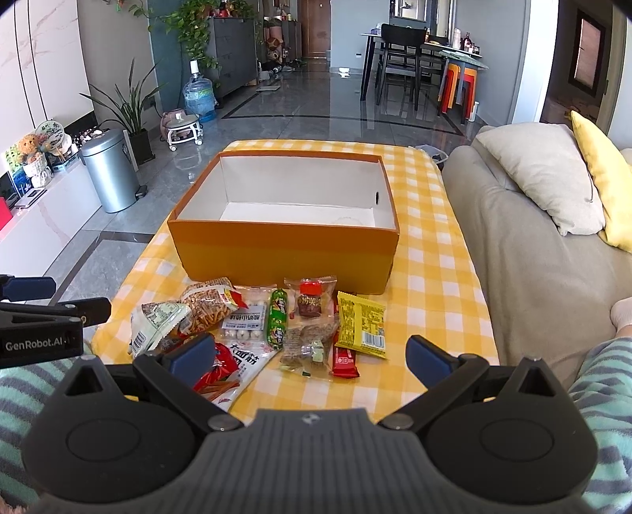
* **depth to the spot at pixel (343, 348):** 33.6 centimetres
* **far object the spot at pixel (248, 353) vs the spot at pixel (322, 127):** the spot at pixel (322, 127)
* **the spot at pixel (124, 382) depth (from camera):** 7.2 centimetres
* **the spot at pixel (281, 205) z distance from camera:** 56.1 centimetres
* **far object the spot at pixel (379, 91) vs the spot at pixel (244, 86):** the spot at pixel (244, 86)
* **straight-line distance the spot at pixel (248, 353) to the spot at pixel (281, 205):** 31.4 centimetres
